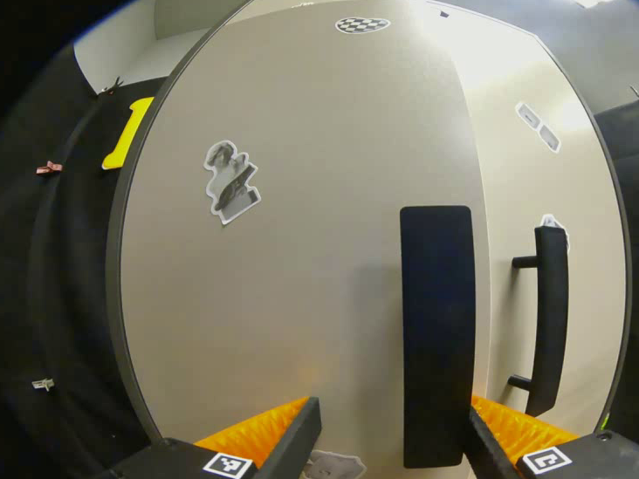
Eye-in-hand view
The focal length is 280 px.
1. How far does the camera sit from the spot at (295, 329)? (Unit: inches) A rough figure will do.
It's 6 inches away.
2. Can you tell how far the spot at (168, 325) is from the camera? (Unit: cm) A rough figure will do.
Its depth is about 16 centimetres.
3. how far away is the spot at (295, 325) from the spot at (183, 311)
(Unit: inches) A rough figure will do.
I get 3 inches.
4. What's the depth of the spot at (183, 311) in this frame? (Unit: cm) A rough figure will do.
It's 16 centimetres away.
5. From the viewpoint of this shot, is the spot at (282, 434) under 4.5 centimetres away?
nope
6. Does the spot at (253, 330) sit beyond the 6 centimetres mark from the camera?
yep
